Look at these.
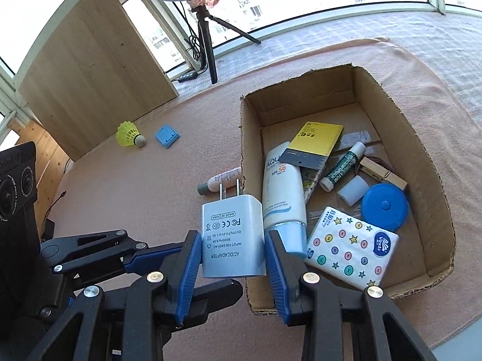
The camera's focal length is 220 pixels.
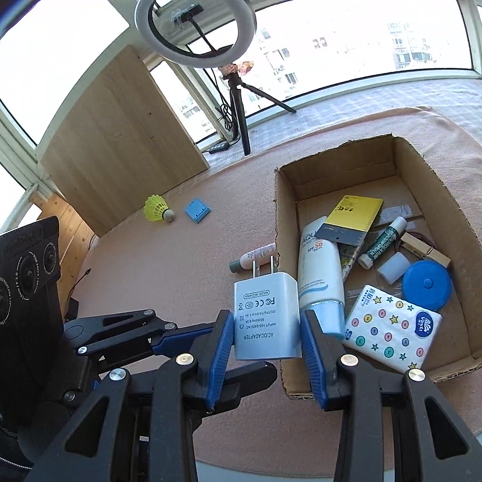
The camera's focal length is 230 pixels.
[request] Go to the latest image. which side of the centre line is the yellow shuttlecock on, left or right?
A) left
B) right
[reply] A
